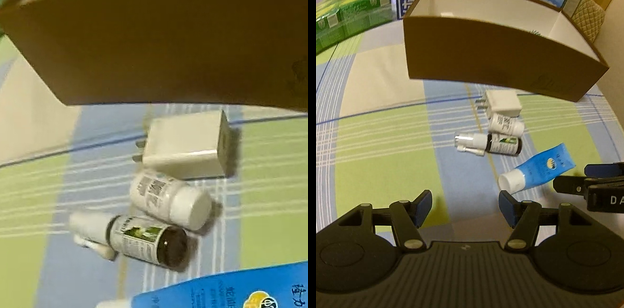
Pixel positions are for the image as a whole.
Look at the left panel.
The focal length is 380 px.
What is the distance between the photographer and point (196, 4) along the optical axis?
21.8 centimetres

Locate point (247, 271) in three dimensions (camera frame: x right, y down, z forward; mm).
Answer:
(50, 63, 199)

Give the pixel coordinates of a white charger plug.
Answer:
[185, 143]

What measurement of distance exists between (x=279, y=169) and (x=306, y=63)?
0.230 ft

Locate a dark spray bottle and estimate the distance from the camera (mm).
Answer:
(141,242), 221 mm

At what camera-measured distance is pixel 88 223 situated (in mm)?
251

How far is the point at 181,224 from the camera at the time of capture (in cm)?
22.5

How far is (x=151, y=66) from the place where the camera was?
10.99 inches

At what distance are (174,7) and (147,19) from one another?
0.073 ft

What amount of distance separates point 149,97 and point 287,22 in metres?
0.138

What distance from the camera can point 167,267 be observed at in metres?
0.231

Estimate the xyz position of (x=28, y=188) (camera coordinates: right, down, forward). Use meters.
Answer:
(-0.108, 0.025, 0.326)

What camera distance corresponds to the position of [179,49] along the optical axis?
0.835 ft

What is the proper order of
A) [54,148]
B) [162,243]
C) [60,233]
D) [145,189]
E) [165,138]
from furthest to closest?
1. [54,148]
2. [60,233]
3. [165,138]
4. [145,189]
5. [162,243]

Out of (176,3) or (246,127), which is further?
(246,127)

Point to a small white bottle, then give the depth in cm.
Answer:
(171,200), 22.8 cm

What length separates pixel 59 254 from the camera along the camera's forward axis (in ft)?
0.890

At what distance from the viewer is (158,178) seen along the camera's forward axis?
24.0cm

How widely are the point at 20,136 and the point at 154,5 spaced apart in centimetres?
20.6

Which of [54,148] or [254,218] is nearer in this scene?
[254,218]

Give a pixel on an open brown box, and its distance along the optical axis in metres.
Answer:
[262,49], 0.227 metres
